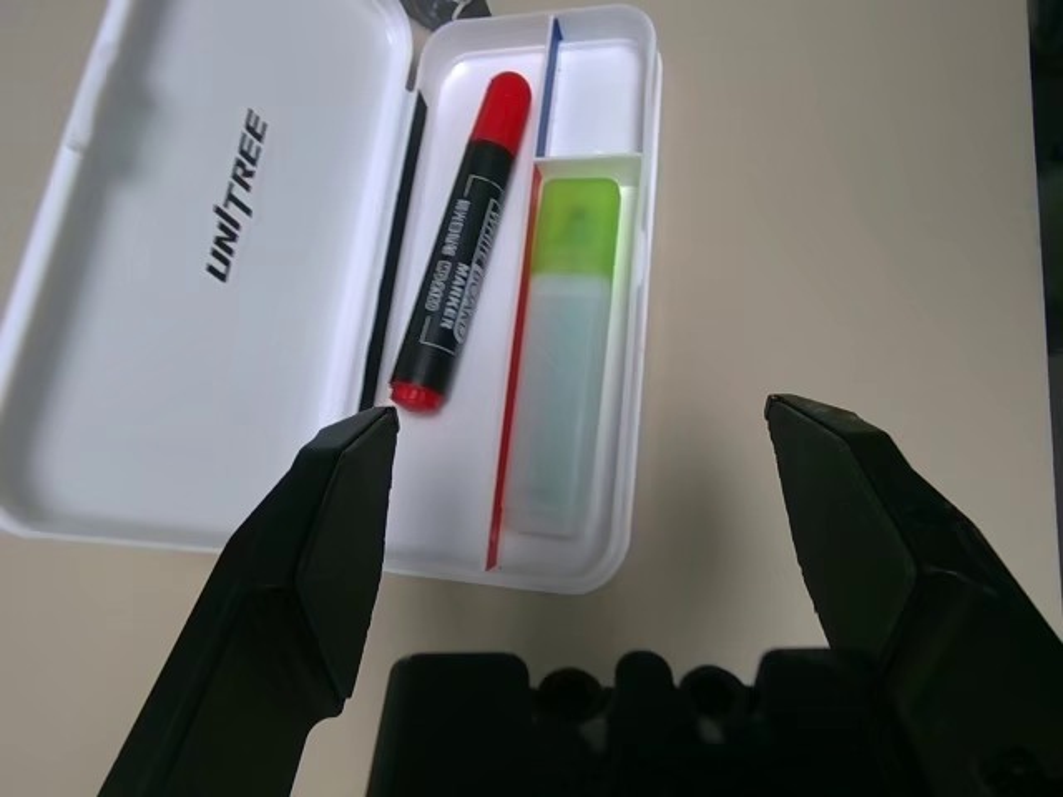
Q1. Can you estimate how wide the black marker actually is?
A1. 1.7 cm

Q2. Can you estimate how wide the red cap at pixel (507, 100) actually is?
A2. 1.6 cm

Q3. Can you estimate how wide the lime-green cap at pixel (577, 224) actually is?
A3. 2.6 cm

